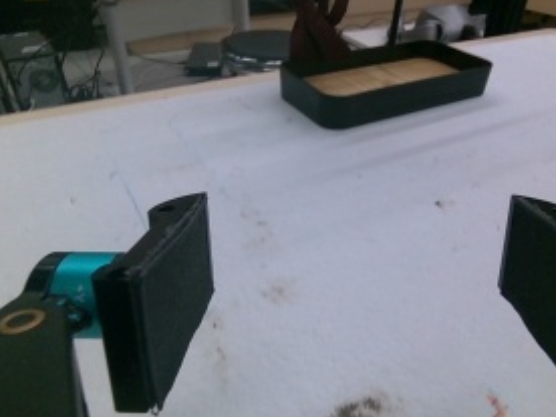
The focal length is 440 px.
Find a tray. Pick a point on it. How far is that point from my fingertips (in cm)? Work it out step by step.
Where the fingertips would meet: pixel (351, 230), depth ~ 11.4 cm
Tray: pixel (365, 99), depth ~ 36.0 cm
Forward = object depth - fingertip depth = 36.0 - 11.4 = 24.6 cm
Right of the fingertips ~ 3.2 cm
Down from the fingertips ~ -9.1 cm
Total distance = sqrt(forward**2 + right**2 + down**2) = sqrt(24.6**2 + 3.2**2 + (-9.1)**2) = 26.4 cm
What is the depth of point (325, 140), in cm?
35.1
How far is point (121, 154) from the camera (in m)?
0.321
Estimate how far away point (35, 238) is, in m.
0.242
